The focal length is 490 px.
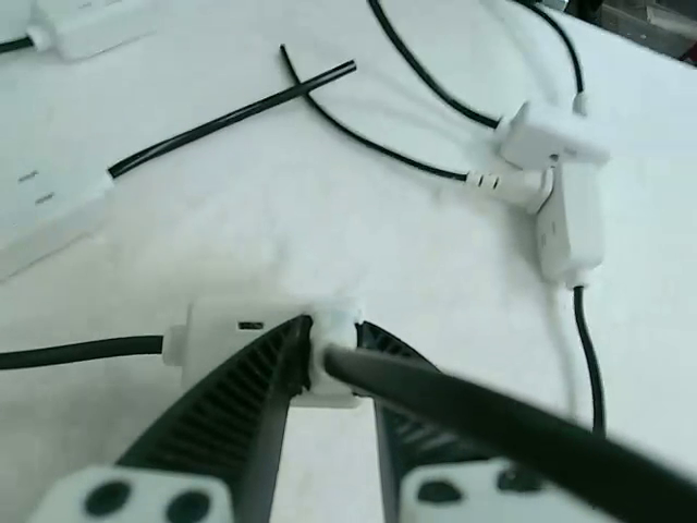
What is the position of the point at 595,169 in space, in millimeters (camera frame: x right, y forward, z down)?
(115, 239, -45)

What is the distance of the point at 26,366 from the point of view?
0.547 ft

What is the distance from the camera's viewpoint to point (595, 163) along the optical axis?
0.815 feet

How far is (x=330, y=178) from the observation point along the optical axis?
237 mm

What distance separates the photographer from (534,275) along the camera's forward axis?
0.237m

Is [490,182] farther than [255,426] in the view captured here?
Yes

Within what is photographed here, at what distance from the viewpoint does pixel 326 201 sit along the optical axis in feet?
0.755

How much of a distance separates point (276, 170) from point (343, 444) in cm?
12.6

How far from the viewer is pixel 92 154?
0.699 ft

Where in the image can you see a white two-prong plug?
(256, 333)

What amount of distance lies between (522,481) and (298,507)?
115 millimetres

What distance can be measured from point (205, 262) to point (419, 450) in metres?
0.142

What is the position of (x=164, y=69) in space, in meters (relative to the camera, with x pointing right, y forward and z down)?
(-0.096, 0.246, -0.096)

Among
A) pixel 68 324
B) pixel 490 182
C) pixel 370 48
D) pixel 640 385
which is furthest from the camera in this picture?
pixel 370 48

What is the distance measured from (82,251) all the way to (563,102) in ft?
0.903

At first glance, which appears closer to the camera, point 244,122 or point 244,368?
point 244,368

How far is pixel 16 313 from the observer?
6.94 inches

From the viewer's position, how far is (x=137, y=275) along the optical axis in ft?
0.632
